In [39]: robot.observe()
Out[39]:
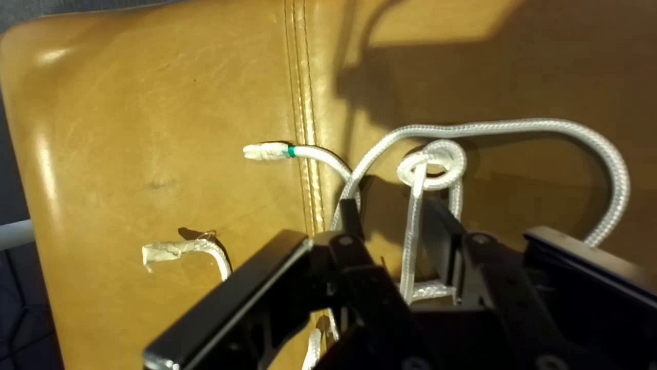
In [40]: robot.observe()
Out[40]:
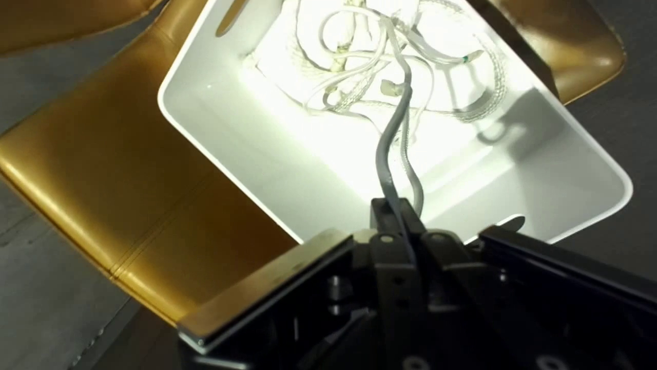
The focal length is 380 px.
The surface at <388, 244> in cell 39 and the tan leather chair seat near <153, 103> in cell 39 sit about 17.8 cm from each other.
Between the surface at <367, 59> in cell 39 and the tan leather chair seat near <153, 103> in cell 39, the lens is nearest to the surface at <367, 59> in cell 39.
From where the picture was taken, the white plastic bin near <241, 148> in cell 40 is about 46.2 cm away.
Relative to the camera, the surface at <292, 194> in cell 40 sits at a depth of 47.5 cm.
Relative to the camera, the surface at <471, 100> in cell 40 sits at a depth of 46.1 cm.
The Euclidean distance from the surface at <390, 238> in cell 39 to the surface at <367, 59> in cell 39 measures 10.3 cm.
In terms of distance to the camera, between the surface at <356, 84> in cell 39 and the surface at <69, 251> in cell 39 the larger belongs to the surface at <69, 251> in cell 39.
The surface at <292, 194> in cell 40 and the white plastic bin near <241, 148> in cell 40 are 8.5 cm apart.
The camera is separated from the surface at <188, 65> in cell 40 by 41.6 cm.
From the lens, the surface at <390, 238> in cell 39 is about 21.7 cm away.
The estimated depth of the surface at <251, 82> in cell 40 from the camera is 52.4 cm.
